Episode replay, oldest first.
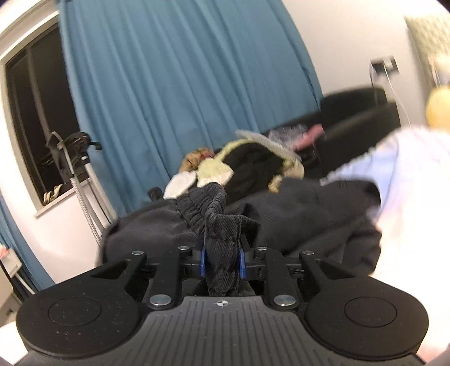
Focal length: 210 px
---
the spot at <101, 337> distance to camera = 0.041 m.
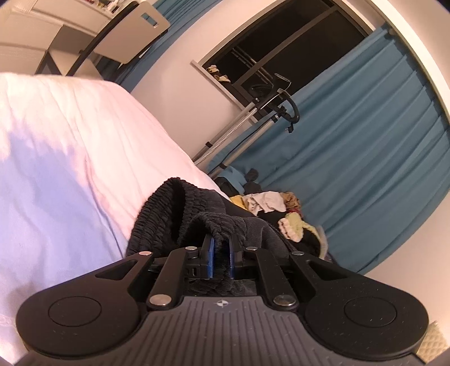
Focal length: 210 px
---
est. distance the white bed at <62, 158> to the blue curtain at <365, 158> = 1.758 m.
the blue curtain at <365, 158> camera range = 1.362 m.
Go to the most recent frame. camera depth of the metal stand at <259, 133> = 1.164 m.
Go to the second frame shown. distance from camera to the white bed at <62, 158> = 0.226 m.
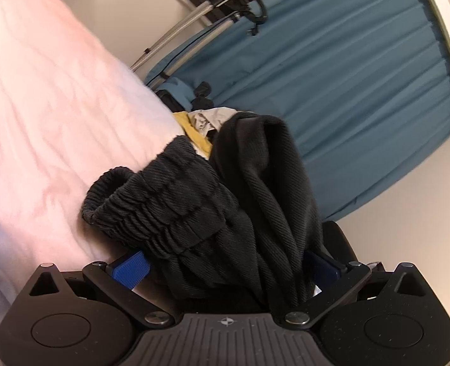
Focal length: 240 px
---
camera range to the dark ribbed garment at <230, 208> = 0.125 m.
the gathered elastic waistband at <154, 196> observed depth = 0.124 m.
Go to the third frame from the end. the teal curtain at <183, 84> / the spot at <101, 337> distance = 1.382 m.
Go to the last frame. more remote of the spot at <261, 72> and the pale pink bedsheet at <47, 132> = The spot at <261, 72>.
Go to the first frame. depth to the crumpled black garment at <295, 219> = 0.195 m.
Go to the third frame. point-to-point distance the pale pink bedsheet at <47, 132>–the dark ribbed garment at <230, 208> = 0.176 m.
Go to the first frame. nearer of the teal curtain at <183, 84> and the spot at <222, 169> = The spot at <222, 169>.
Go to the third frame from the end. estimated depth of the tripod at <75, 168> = 0.899 m.
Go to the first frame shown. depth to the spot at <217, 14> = 1.139 m.
